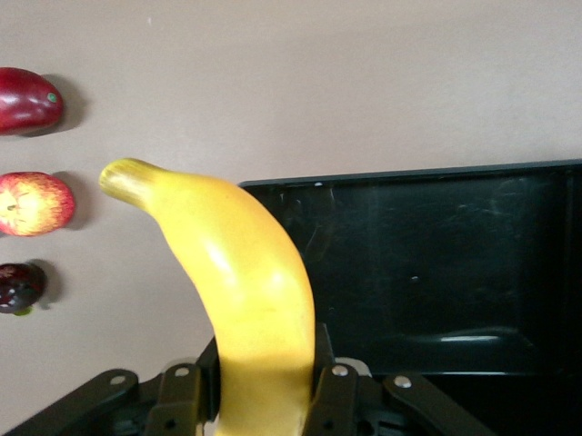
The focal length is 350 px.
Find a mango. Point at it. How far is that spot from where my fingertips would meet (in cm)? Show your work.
Where the fingertips would meet: at (271, 355), depth ≈ 16.4 cm
Mango: at (27, 99), depth ≈ 35.2 cm
Ahead = object depth - fingertip depth = 35.2 - 16.4 = 18.8 cm
Right of the fingertips ≈ -25.8 cm
Down from the fingertips ≈ -18.6 cm
Total distance = sqrt(ahead^2 + right^2 + down^2) = sqrt(18.8^2 + (-25.8)^2 + (-18.6)^2) = 36.9 cm
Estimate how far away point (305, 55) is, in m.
0.354
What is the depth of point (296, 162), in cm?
37.4
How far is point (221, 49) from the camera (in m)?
0.364
